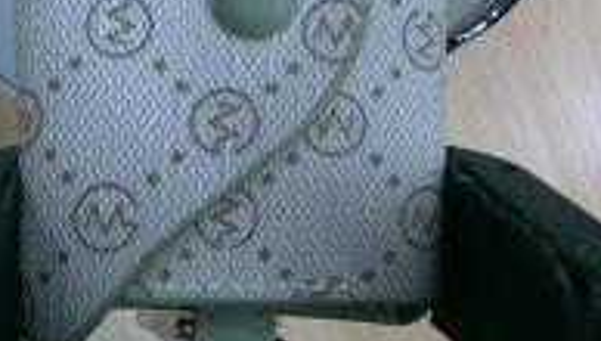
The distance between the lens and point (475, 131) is 271 millimeters.
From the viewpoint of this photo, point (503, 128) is 278 millimeters away.
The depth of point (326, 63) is 86 millimeters.
